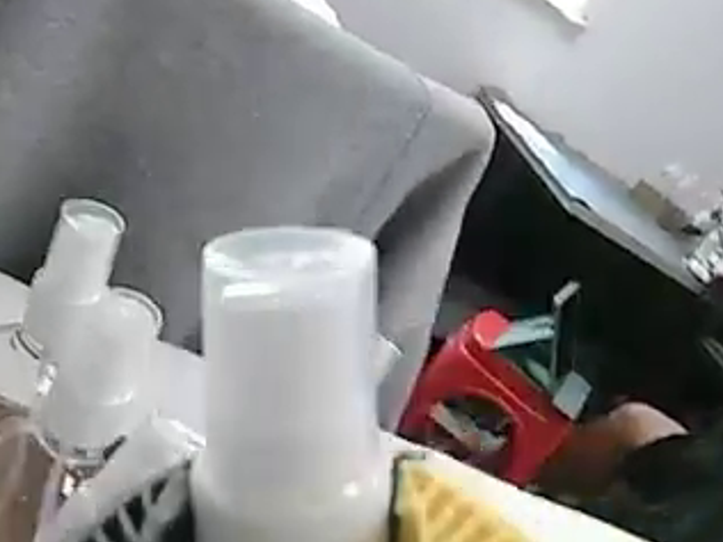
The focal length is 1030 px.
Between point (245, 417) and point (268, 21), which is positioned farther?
point (268, 21)

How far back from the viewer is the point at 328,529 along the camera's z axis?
11.0 cm

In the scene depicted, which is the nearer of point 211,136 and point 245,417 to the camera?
point 245,417

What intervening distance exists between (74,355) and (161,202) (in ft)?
0.94

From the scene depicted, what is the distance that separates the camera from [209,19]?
20.29 inches

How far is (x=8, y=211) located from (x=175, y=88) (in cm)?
10.7

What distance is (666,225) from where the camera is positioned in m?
2.26

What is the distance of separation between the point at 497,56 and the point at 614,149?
36.0cm

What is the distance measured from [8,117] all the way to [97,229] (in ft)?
0.75

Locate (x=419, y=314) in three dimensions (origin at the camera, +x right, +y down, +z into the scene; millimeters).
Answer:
(38, 28, 671)

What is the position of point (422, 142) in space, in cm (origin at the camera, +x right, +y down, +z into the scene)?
(3.5, -7.5, 60.4)

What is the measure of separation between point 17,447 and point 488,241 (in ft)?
6.05

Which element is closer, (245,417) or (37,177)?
(245,417)

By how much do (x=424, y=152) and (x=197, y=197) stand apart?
139 millimetres

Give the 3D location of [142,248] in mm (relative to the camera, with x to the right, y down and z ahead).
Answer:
(-120, -13, 560)

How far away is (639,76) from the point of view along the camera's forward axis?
2.33 meters

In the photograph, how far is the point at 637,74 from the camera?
2326mm

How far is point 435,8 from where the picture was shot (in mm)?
2235

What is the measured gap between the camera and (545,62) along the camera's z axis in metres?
2.30

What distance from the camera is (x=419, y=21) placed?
7.373 ft

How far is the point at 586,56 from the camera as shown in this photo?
7.552 ft
